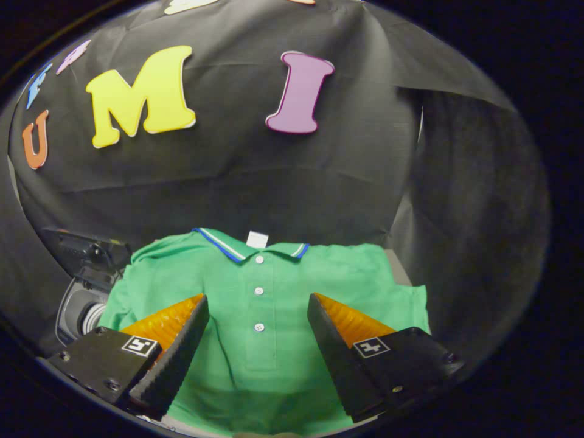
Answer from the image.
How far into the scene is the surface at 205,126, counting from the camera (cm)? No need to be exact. Approximately 41 centimetres
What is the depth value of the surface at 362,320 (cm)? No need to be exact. Approximately 11 centimetres
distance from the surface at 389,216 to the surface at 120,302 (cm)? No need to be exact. Approximately 71 centimetres
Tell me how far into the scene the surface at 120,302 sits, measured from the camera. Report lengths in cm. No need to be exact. Approximately 13 centimetres
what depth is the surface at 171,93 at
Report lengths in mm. Approximately 316 millimetres
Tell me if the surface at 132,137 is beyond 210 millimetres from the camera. Yep
